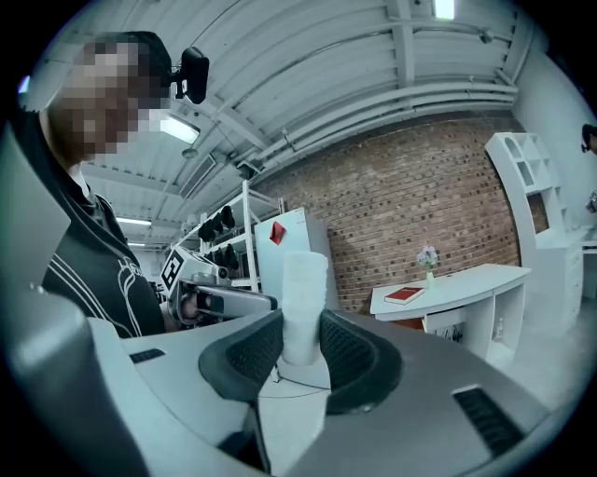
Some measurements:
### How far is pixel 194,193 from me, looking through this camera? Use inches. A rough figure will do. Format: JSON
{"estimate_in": 86}

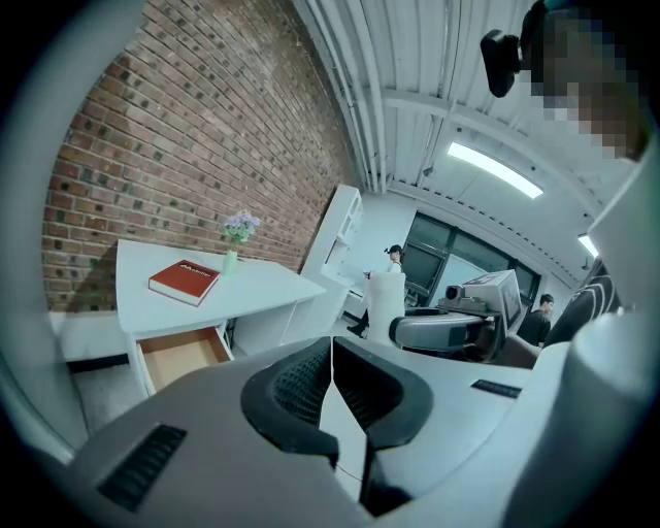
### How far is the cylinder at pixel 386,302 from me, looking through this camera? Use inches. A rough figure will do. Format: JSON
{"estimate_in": 6}

